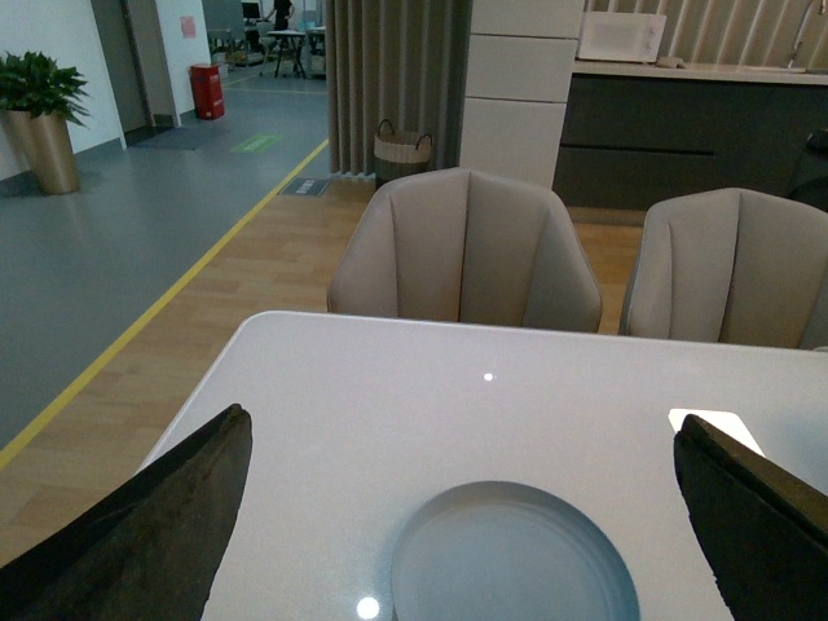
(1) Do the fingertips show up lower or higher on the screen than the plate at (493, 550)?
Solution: higher
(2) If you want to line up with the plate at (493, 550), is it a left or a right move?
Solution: right
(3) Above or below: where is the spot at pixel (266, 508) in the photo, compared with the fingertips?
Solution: below
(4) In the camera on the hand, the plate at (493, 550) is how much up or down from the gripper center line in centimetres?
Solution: 34.1 centimetres down
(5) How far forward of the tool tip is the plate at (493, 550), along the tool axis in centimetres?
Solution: 21.7 centimetres
